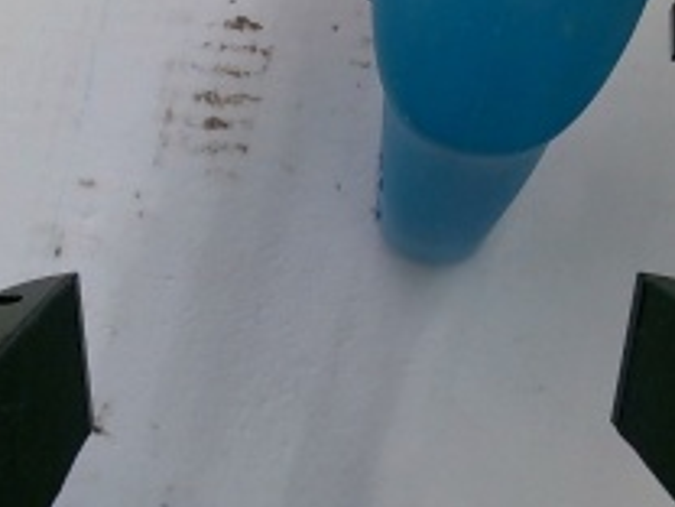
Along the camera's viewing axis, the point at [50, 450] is 0.09 m out.
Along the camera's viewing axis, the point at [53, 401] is 0.09 m out.
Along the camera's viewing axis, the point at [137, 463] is 0.28 m out.
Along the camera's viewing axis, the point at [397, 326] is 0.28 m out.
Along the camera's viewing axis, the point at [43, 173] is 0.30 m out.
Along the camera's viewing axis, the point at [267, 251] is 0.29 m out.
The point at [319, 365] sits 0.28 m from the camera.
